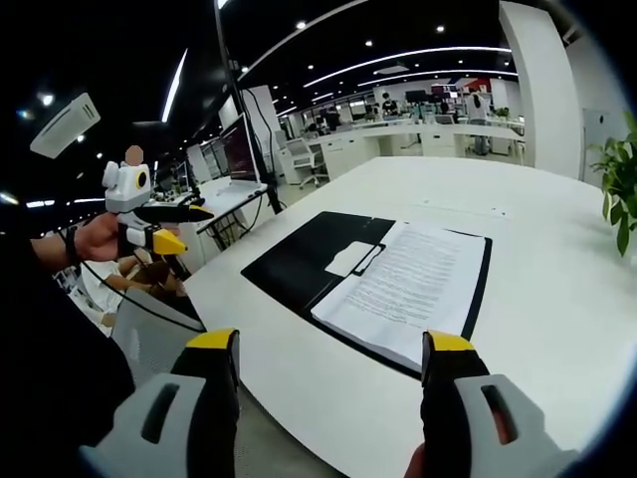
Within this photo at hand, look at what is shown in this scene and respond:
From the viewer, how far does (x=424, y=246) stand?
0.375 metres

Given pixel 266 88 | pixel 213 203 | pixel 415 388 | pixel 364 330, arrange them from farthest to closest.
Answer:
pixel 266 88 → pixel 213 203 → pixel 364 330 → pixel 415 388

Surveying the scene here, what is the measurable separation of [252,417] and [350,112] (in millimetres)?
6212

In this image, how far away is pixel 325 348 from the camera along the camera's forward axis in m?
0.269

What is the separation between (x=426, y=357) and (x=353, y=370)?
19.0cm

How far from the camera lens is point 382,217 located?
1.748 feet

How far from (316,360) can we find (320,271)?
19.2 cm

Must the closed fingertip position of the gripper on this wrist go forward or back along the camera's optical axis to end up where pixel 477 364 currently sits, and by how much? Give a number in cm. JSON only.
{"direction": "back", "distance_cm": 7.5}

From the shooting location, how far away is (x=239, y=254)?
580 mm

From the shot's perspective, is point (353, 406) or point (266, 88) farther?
point (266, 88)

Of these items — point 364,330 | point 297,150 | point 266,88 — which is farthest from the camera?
point 266,88

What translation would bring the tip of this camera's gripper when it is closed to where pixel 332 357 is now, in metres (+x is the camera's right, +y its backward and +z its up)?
(0.005, -0.129, -0.091)

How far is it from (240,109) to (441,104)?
4.206m

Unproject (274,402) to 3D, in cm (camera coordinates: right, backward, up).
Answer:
(-6.7, -20.8, -20.5)

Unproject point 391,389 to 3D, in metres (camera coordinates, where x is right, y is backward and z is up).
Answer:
(0.076, -0.193, -0.170)

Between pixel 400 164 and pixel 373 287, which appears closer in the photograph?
pixel 373 287

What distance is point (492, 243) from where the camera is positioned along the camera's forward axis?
0.331 meters

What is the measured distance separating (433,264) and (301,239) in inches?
13.24

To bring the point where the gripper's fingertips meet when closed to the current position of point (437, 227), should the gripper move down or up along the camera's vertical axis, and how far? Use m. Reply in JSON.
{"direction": "up", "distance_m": 0.097}

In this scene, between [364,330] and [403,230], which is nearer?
[364,330]

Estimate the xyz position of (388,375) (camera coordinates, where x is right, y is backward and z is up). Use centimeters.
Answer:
(7.5, -21.0, -15.9)

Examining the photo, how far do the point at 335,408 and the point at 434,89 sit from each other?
549.5 cm

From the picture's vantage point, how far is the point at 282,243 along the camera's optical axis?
560 mm

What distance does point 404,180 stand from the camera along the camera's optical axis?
0.731 meters

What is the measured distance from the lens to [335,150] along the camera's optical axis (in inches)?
108.83

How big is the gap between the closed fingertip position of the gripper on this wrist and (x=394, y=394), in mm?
147

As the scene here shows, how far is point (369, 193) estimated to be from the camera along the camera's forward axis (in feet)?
2.281
